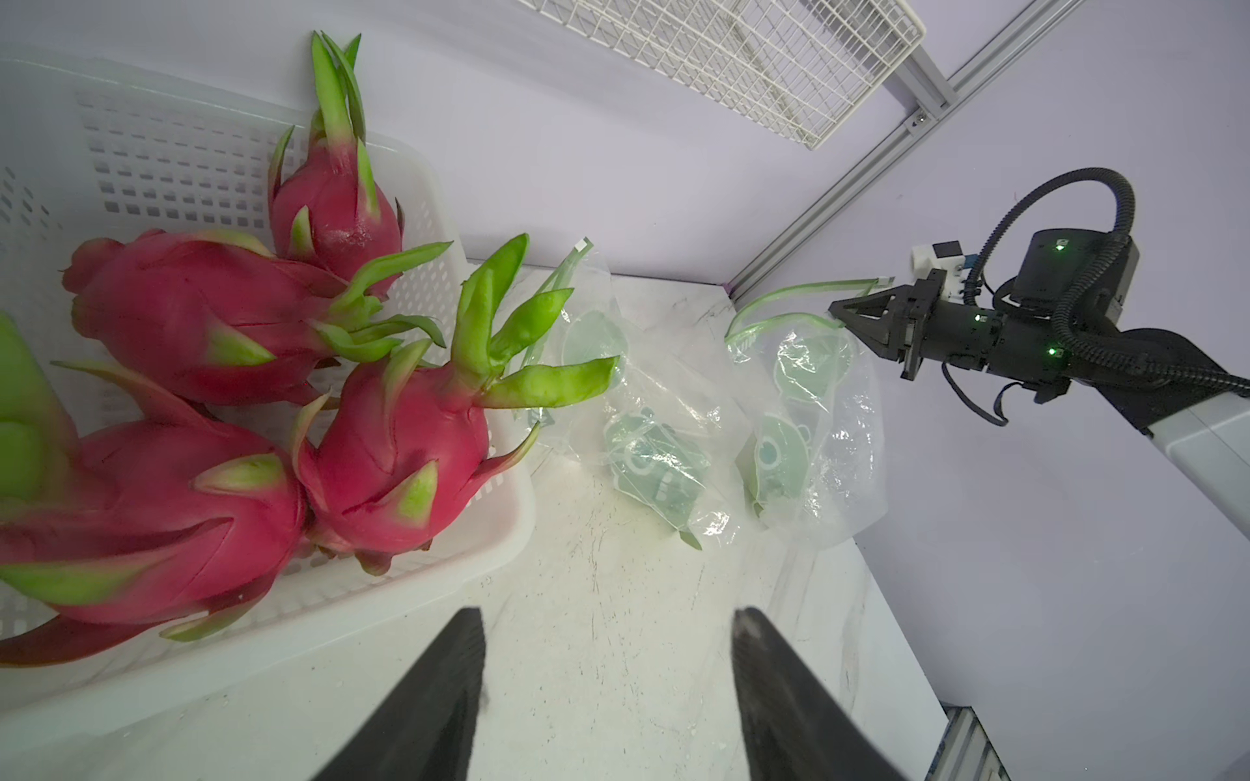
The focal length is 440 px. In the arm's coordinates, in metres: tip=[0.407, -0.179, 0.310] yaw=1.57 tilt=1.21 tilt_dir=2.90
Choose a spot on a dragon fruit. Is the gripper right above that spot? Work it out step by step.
Dragon fruit: at (399, 459)
Spot straight below the gripper: (379, 715)
Offset right in the picture ≈ -0.043 m (measured in the arm's xy plane; from this camera angle, the point appears right of the landing spot)
Offset up in the picture ≈ 0.098 m
Picture right, in the arm's axes = (cos(yaw), sin(yaw)) = (cos(1.57), sin(1.57)) = (0.001, 1.000)
Picture up, in the arm's axes = (-sin(yaw), cos(yaw)) = (-1.000, 0.001)
Move = offset right × picture right + offset up × picture up = -0.043 × (0.001, 1.000) + 0.098 × (-1.000, 0.001) = (-0.098, -0.043) m
Target = tip + move = (0.407, -0.179) + (-0.098, -0.043) = (0.309, -0.222) m
Distance to move = √((-0.098)² + (-0.043)²) = 0.107 m
Lined up (within 0.02 m)? 0.107 ≥ 0.02, so no
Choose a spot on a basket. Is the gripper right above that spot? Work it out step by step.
Basket: at (500, 541)
Spot straight below the gripper: (379, 715)
Offset right in the picture ≈ 0.030 m
Offset up in the picture ≈ 0.082 m
Picture right, in the arm's axes = (cos(yaw), sin(yaw)) = (cos(1.57), sin(1.57)) = (0.001, 1.000)
Picture up, in the arm's axes = (-sin(yaw), cos(yaw)) = (-1.000, 0.001)
Move = offset right × picture right + offset up × picture up = 0.030 × (0.001, 1.000) + 0.082 × (-1.000, 0.001) = (-0.082, 0.030) m
Target = tip + move = (0.407, -0.179) + (-0.082, 0.030) = (0.325, -0.149) m
Distance to move = √((-0.082)² + 0.030²) = 0.087 m
Lined up (within 0.02 m)? 0.087 ≥ 0.02, so no
